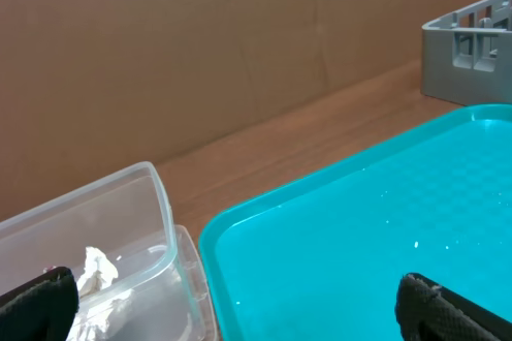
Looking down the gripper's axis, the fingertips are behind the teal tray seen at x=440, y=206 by 0.202 meters.
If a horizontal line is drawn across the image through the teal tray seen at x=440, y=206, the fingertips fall below it.
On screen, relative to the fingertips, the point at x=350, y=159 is higher.
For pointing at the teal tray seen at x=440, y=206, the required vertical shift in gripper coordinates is down.
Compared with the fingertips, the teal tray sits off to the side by 0.195 meters to the right.
